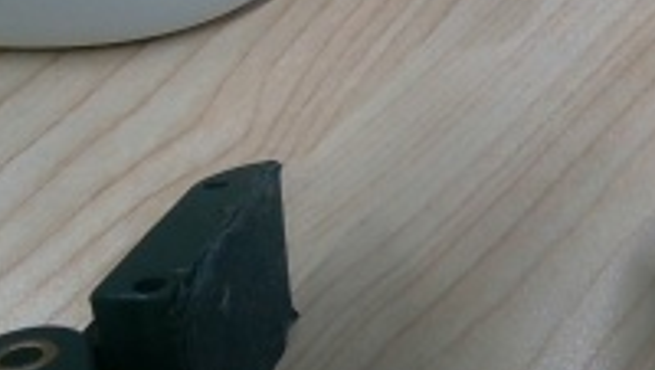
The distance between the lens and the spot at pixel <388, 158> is 4.7 inches.
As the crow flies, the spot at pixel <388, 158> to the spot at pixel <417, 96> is 0.5 inches.
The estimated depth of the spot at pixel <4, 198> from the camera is 4.9 inches.
